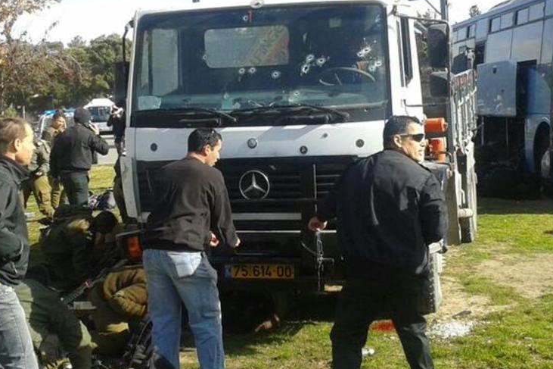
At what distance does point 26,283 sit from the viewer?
6072 mm

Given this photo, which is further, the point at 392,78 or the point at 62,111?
the point at 62,111

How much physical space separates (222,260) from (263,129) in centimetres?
109

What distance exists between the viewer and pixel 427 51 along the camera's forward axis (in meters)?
7.61

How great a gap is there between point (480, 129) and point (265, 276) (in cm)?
1250

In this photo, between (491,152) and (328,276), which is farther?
(491,152)

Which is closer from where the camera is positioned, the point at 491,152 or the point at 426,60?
the point at 426,60

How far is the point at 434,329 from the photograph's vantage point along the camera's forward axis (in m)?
7.45

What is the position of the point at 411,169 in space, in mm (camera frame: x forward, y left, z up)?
(5263, -789, 89)

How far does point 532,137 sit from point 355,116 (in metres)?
10.7

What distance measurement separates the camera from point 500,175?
16.1 m

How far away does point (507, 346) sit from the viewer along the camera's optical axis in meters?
6.81

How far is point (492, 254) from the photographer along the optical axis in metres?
10.6

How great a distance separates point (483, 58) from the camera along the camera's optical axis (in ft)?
66.8

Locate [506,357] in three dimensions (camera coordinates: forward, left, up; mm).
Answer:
(6548, -1679, -1260)

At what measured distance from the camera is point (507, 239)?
1167 centimetres

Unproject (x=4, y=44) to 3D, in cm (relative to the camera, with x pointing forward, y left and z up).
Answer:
(2495, 751, 387)

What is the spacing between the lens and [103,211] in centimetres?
977

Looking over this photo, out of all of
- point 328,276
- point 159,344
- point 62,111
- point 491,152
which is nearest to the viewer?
point 159,344

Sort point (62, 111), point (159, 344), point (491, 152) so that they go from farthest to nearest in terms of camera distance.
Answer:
point (491, 152), point (62, 111), point (159, 344)

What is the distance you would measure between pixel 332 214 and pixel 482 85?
13.9m

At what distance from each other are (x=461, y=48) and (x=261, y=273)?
16.6 meters

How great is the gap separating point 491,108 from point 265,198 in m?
12.2
